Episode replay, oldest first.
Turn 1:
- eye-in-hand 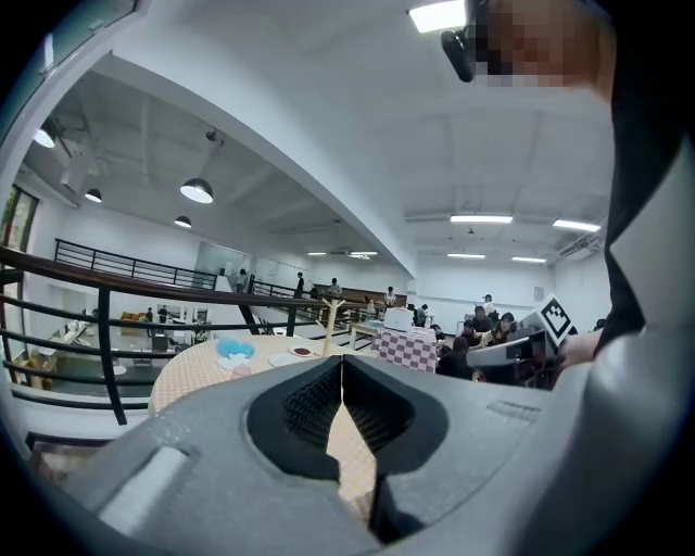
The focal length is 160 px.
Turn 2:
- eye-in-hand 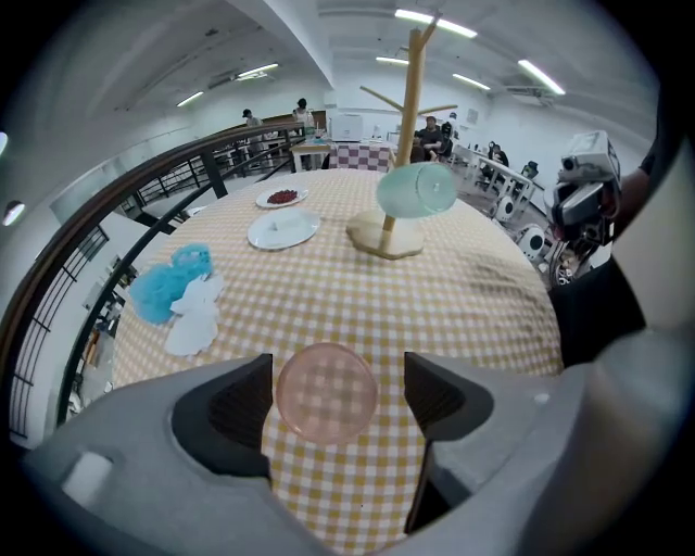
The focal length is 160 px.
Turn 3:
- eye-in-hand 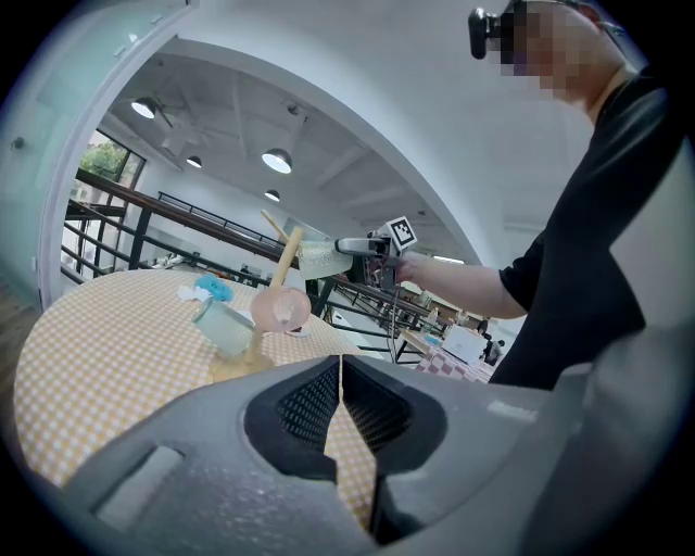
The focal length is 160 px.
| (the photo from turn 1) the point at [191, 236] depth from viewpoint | 4.31 m |
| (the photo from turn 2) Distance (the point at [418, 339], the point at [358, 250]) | 0.18 m |
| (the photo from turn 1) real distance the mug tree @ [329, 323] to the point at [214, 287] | 6.40 m |
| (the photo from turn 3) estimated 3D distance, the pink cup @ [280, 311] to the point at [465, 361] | 1.61 m |
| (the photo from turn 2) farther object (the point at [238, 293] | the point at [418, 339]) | the point at [238, 293] |
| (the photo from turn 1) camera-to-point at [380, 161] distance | 2.76 m |
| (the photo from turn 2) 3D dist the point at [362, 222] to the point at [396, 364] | 0.27 m |
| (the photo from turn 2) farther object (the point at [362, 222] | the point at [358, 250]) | the point at [362, 222] |
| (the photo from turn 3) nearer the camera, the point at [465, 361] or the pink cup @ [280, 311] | the pink cup @ [280, 311] |
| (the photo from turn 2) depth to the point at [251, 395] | 0.06 m |
